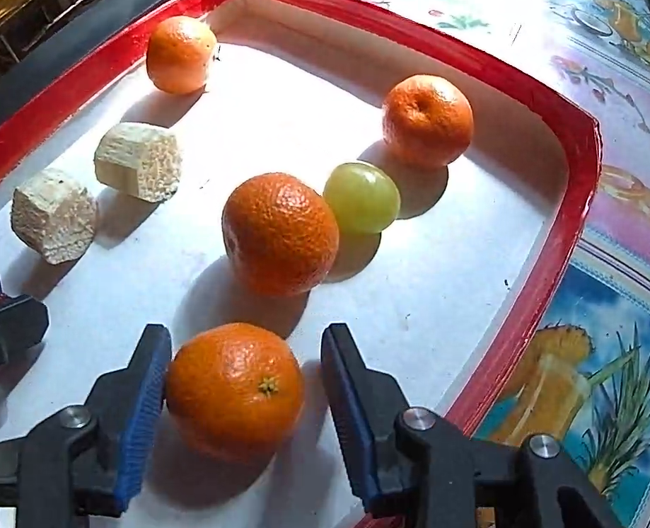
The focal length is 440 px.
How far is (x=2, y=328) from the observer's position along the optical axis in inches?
4.21

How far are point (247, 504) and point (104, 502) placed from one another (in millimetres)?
65

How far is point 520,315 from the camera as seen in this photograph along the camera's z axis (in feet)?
0.40

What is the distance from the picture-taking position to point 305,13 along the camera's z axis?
0.637 feet

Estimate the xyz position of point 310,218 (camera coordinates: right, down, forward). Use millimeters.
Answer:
(-4, -13, 120)

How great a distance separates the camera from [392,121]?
150 millimetres

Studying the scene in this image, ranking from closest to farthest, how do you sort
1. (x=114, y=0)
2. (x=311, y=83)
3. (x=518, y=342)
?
(x=518, y=342) < (x=311, y=83) < (x=114, y=0)

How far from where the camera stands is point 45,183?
0.428 ft

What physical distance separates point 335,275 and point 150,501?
0.313 ft

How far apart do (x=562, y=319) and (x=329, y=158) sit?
109mm

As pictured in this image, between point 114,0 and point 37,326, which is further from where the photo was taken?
point 114,0

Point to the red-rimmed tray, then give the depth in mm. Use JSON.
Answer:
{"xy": [571, 201], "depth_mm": 142}

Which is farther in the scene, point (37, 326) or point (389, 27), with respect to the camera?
point (389, 27)

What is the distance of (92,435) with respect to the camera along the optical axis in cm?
6.8

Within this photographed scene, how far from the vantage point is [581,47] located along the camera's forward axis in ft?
0.69

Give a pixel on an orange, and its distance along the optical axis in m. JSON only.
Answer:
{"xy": [236, 388], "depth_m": 0.101}

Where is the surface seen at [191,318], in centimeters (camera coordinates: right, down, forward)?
(-4.4, 1.9, 14.0)

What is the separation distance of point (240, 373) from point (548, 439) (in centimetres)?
7.3

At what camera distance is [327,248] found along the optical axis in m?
0.12
